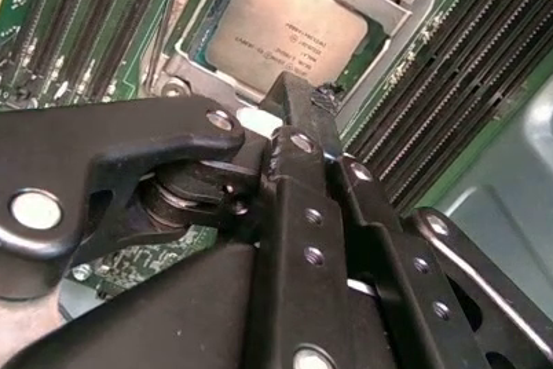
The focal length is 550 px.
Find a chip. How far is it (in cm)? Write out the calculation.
Pixel: (282, 21)
Edges: (229, 4), (345, 67)
Apparent size = √((345 - 229)² + (67 - 4)²) = 132 px
Actual size ≈ 4.4 cm
Depth = focal length · actual size / apparent size = 550 · 4.4 / 132 = 18.3 cm
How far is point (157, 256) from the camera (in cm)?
23.3
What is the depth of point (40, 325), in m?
0.067
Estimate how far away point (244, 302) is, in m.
0.076
